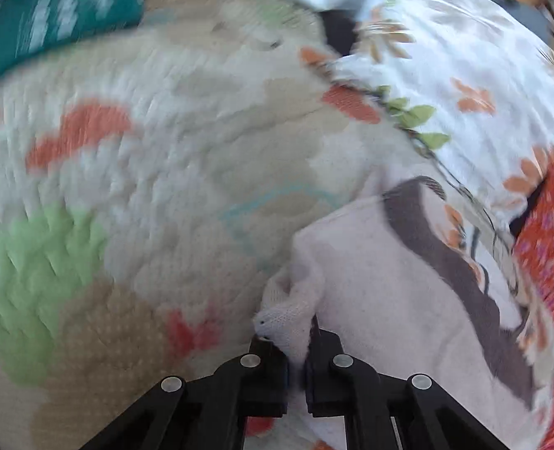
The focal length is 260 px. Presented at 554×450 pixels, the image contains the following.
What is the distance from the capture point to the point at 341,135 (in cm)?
23.6

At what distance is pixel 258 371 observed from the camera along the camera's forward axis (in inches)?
2.78

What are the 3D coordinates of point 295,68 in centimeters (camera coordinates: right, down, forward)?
(2.0, -19.6, 27.3)

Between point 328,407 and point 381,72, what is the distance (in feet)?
1.326

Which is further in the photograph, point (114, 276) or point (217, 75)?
point (217, 75)

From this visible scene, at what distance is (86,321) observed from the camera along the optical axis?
0.257ft

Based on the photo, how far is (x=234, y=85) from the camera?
208 mm

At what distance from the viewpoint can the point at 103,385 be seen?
70 mm

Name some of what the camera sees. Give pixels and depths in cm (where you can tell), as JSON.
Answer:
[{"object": "quilted heart-patterned cover", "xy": [164, 157], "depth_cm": 14.1}, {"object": "small pale pink garment", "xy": [387, 282]}]

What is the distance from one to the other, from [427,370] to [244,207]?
0.158m

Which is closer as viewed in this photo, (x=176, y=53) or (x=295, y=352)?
(x=295, y=352)

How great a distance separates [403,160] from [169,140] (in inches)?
9.55

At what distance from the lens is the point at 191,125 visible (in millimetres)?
165

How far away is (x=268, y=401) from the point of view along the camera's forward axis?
0.204 feet

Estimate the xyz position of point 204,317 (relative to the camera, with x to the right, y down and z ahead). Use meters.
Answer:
(-0.033, 0.040, 0.104)

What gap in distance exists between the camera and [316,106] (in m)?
0.246

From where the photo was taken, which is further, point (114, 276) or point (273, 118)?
point (273, 118)

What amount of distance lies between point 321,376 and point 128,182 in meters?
0.131
